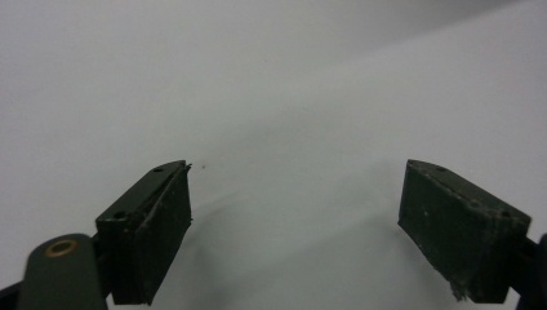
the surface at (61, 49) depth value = 16.9 centimeters.
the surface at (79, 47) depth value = 17.0 centimeters.
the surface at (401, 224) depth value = 11.0 centimeters.
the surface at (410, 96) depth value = 14.6 centimeters.
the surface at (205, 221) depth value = 11.5 centimeters.
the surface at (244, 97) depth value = 14.7 centimeters.
